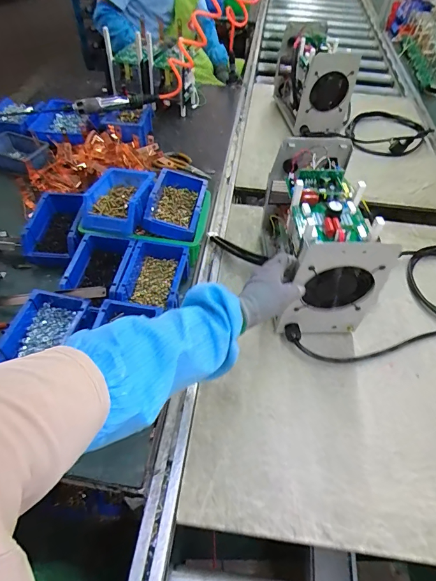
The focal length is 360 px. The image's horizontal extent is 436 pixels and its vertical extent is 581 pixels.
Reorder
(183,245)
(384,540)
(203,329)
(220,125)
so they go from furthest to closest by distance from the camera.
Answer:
(220,125) → (183,245) → (384,540) → (203,329)

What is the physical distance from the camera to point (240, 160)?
1047mm

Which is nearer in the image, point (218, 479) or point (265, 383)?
point (218, 479)

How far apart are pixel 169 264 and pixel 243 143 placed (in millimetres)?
651

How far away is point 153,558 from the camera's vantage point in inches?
18.08

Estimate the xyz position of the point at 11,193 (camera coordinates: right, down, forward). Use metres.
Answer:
(-0.511, -0.241, 0.899)

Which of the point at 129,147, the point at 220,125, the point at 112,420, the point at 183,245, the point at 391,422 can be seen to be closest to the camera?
the point at 112,420

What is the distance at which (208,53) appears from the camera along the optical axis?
1.63m

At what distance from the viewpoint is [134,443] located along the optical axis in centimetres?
53.6

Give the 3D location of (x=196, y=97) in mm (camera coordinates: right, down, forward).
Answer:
(-74, -653, 1225)

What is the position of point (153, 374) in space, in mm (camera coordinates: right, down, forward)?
(-66, 86, 371)

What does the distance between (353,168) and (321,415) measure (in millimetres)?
732

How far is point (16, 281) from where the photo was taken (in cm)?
72.4

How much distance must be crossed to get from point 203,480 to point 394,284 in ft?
1.77

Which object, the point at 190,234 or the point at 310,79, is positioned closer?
the point at 190,234

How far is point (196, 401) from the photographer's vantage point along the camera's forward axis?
23.30 inches

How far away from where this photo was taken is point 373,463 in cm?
54.6

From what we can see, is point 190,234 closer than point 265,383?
No

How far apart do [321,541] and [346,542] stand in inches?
1.29

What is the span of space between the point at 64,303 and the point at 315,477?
0.48 m

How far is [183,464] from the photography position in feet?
1.76

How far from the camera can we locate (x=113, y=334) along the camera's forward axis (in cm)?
36.2

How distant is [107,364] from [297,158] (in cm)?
53.8
